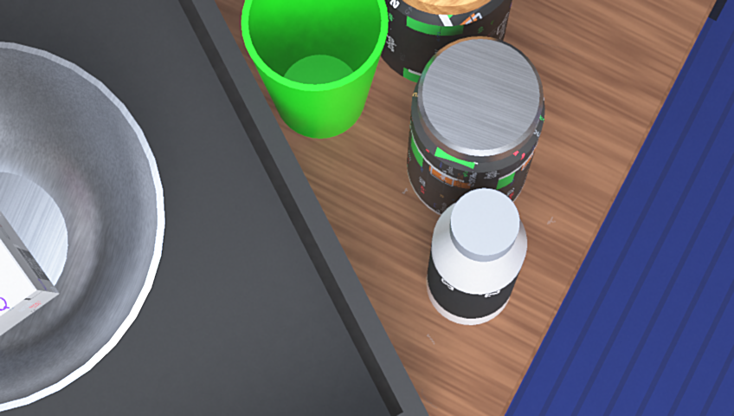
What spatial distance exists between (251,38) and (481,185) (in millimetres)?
127

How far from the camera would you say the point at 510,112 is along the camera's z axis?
78.2 cm

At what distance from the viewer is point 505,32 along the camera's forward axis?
897 millimetres

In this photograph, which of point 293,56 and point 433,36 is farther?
point 293,56

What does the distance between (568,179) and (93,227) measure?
0.24m

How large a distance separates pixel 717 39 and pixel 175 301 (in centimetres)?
92.9

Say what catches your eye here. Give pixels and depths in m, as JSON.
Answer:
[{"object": "cup", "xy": [316, 58], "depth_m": 0.905}, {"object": "bottle", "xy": [475, 256], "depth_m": 0.764}]

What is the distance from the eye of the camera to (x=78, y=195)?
2.890ft

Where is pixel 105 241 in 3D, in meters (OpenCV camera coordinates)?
(-0.130, 0.017, 0.869)

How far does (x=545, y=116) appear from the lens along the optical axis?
0.90 m

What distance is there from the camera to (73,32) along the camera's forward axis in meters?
0.91

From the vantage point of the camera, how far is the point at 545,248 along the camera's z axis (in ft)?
2.90

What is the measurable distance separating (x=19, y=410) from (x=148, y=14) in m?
0.21

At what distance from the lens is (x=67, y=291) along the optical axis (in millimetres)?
868

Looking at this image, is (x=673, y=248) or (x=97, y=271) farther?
(x=673, y=248)

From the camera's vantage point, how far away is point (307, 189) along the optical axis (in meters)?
0.81

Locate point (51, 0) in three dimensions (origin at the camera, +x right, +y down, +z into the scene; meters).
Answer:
(-0.165, -0.108, 0.914)

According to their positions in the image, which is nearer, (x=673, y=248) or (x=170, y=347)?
(x=170, y=347)
